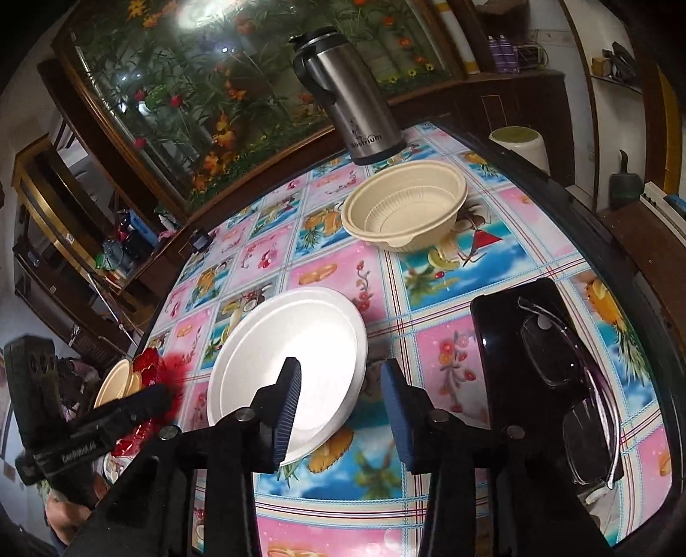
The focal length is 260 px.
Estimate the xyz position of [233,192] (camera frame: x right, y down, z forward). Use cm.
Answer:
(-59.8, -58.8, 132.6)

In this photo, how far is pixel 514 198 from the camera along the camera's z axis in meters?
0.244

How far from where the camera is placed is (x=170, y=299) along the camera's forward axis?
1.960ft

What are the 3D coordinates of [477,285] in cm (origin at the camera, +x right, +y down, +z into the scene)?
(12.1, -0.9, 20.7)

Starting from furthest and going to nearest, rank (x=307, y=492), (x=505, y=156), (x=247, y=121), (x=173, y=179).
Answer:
(x=173, y=179), (x=247, y=121), (x=505, y=156), (x=307, y=492)

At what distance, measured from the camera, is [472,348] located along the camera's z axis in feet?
0.581

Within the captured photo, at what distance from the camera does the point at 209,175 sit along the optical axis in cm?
129.7

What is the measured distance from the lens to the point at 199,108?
100.6cm

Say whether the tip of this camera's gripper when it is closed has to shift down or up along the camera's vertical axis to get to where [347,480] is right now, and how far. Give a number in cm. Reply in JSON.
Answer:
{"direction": "down", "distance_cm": 9.6}

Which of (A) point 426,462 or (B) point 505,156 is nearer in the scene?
(A) point 426,462

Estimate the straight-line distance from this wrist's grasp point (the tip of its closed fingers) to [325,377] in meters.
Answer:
0.093

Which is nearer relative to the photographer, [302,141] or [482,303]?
[482,303]

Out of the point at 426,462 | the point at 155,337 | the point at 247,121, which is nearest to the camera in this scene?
the point at 426,462

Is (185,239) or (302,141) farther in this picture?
(185,239)

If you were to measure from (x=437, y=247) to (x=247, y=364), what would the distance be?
223 millimetres

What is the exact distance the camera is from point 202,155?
1.216 m

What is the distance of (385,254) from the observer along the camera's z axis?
29.2 cm

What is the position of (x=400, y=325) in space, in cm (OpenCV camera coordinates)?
(5.3, 2.6, 22.4)

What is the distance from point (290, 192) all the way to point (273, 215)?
0.087 m

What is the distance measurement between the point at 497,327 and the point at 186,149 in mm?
1698

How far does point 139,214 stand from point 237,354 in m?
1.789

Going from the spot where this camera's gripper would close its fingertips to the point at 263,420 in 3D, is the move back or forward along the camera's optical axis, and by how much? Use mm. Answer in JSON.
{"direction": "back", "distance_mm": 54}

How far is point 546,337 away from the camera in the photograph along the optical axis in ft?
0.443

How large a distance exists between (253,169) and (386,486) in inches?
58.32

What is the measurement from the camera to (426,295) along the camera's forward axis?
9.04 inches

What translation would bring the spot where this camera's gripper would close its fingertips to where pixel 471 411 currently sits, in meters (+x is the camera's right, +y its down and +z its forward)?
(0.088, 0.041, 0.020)

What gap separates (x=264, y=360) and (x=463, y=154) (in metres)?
0.425
